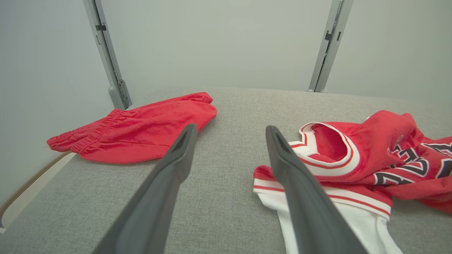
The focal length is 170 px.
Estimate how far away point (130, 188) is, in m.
0.221
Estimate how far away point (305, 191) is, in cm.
6.6
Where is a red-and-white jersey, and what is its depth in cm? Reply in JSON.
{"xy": [374, 159], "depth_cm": 19.7}
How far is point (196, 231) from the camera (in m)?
0.185
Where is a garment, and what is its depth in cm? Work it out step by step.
Pixel: (129, 138)
Edges: (55, 149), (212, 118)
Apparent size = √((212 − 55)² + (149 − 118)²) = 160 px
True size ≈ 28.1 cm
Distance from the camera = focal length × true size / apparent size = 170 × 28.1 / 160 = 29.9 cm
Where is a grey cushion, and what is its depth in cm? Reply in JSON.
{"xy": [223, 223], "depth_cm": 19.1}
